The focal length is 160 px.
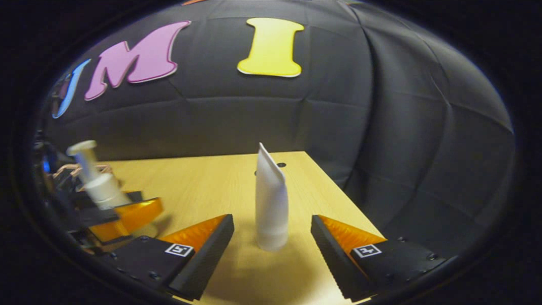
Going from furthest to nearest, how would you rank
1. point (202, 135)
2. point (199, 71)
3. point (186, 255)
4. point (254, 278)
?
1. point (202, 135)
2. point (199, 71)
3. point (254, 278)
4. point (186, 255)

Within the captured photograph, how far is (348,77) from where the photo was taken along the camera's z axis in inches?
14.92

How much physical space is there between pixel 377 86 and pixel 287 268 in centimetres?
66.3

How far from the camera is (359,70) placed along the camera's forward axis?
14.49 inches

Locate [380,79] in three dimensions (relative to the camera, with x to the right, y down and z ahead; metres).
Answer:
(0.415, -0.338, 0.386)

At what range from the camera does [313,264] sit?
0.134m

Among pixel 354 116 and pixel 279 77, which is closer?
pixel 279 77

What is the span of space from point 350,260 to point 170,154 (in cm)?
52.8

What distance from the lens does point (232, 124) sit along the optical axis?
16.02 inches

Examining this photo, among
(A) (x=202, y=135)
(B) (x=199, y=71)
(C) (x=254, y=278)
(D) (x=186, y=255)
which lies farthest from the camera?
(A) (x=202, y=135)

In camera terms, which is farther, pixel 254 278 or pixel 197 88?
pixel 197 88

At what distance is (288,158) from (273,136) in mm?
85

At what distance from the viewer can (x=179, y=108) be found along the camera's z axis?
13.37 inches

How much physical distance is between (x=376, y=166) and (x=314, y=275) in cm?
55.0

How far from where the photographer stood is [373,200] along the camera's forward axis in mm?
513

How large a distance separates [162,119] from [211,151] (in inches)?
7.78

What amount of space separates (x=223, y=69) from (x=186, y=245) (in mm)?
392

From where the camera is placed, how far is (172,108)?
0.333 metres

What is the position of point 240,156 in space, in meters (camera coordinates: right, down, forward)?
(-0.093, 0.012, 0.459)

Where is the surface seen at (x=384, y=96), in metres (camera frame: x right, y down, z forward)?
(0.426, -0.261, 0.410)

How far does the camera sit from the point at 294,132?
0.458 m

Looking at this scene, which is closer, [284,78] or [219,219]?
[219,219]

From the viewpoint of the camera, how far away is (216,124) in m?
0.395
